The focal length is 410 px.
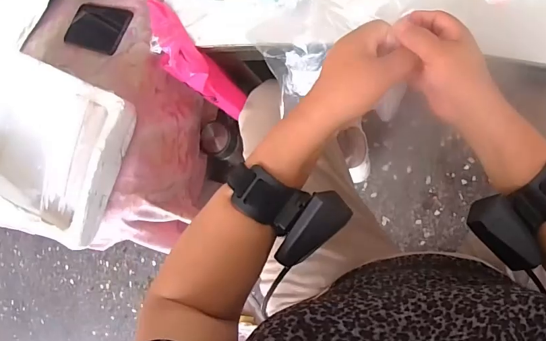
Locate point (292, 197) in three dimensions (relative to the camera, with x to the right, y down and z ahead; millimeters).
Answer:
(15, 21, 326)

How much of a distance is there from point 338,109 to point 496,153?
13.0 cm

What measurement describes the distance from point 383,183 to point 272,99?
46.9 centimetres

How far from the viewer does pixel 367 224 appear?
0.48 meters

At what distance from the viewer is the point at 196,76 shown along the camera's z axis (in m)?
0.52

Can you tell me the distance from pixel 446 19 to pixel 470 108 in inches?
3.29

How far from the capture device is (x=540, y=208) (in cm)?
26.6

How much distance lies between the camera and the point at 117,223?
1.939 ft

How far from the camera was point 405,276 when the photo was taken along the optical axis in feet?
1.08

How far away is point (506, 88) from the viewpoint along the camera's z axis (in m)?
0.41

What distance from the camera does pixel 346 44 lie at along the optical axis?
0.32 meters

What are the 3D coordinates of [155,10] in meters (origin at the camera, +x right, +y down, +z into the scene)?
(-0.177, -0.221, 0.535)

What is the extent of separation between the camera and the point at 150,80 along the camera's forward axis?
0.62 meters

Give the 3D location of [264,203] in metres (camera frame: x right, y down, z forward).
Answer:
(-0.007, 0.025, 0.320)

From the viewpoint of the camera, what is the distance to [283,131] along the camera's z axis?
31.3 cm
